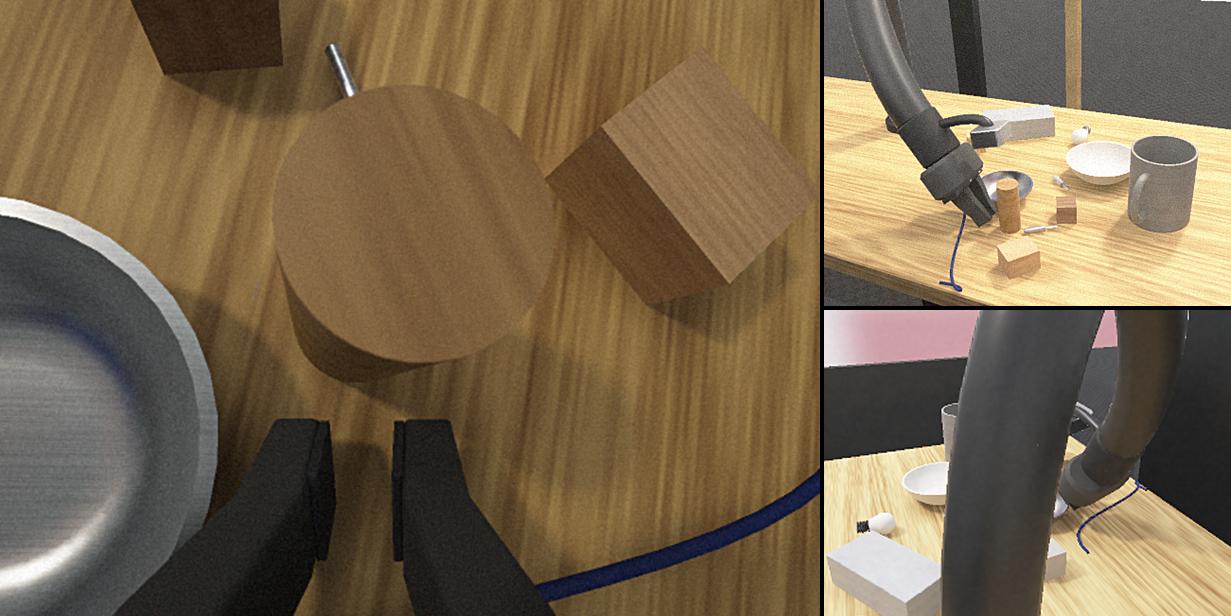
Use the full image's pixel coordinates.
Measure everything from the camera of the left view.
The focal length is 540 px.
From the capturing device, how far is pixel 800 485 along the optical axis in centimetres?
13.8

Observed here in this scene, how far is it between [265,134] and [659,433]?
12.2cm

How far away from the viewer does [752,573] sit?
0.437 ft

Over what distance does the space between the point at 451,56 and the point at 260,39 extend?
0.050 meters

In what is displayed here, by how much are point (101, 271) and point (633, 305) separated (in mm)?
122

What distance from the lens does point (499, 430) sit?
5.01 inches

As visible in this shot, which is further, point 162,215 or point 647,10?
point 647,10

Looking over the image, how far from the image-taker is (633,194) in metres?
0.118

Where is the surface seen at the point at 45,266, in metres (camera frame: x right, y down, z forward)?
(-0.070, -0.008, 0.103)

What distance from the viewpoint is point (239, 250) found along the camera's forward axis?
0.123 meters

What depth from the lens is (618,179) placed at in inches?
4.67

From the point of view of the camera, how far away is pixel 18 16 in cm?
12.2

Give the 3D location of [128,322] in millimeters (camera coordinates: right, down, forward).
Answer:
(-55, 3, 105)

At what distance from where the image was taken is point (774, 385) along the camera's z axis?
0.143 meters

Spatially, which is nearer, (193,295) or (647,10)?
(193,295)

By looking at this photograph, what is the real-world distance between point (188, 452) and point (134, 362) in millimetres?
23

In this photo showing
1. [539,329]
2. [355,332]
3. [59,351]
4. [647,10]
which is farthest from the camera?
[647,10]
